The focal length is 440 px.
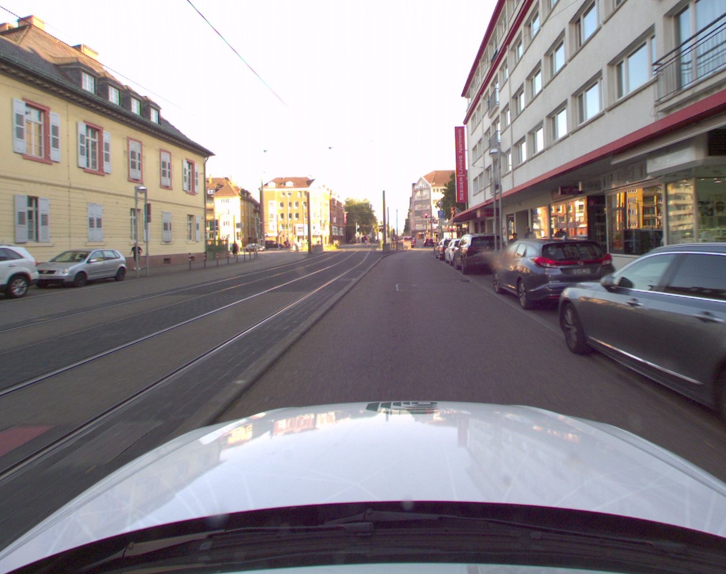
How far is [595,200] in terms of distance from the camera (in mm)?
16554

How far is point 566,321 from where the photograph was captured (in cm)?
588

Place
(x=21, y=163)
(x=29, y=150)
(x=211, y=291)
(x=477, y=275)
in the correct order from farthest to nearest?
(x=29, y=150), (x=21, y=163), (x=477, y=275), (x=211, y=291)

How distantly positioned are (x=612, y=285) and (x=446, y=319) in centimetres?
390

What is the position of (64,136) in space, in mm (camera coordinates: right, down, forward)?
(-14435, -7297, 21758)

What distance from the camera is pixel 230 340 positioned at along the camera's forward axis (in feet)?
22.4

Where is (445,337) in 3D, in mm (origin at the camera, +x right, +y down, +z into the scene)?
(1299, 748, 6732)

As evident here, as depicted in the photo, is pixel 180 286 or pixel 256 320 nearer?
pixel 256 320

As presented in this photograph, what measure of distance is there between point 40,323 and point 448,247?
1888cm

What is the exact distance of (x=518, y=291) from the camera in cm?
936

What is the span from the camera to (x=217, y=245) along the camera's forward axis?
3960 cm

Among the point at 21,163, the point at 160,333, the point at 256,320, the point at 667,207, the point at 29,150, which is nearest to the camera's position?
the point at 160,333

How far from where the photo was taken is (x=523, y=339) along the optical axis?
6582mm

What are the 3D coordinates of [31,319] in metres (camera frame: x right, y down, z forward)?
(-7.39, 0.65, 10.58)

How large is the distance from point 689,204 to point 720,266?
317 inches

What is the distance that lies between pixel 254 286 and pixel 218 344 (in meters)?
8.32

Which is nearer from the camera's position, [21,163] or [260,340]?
[260,340]

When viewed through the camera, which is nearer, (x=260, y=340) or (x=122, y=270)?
(x=260, y=340)

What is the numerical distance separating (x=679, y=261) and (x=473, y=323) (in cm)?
431

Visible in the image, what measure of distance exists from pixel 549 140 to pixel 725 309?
17.9 meters

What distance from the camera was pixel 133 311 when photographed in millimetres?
10137

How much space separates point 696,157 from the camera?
24.7 ft

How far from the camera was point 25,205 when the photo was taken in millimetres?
19879
